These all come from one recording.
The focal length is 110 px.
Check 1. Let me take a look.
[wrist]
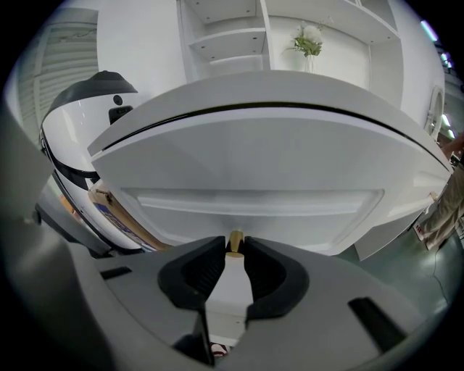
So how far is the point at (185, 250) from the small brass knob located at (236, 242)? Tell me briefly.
Around 5.5 cm.

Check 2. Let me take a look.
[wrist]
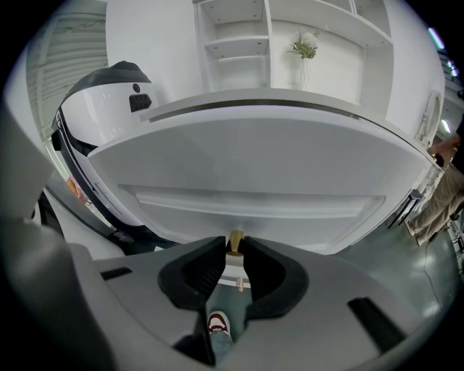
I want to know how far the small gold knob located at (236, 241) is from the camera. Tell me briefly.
10.4 cm.

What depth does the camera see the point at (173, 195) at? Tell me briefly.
10.7 cm from the camera.

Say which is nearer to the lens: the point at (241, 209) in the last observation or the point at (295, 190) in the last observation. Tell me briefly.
The point at (295, 190) in the last observation, by the look of it.

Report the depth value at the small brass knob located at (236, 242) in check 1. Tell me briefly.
Depth: 10.8 cm.

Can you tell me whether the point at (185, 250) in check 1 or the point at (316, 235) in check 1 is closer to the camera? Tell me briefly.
The point at (185, 250) in check 1 is nearer the lens.

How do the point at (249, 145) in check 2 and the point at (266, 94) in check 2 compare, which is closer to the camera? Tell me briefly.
The point at (249, 145) in check 2 is closer.

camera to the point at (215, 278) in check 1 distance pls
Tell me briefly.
About 8.0 cm from the camera.

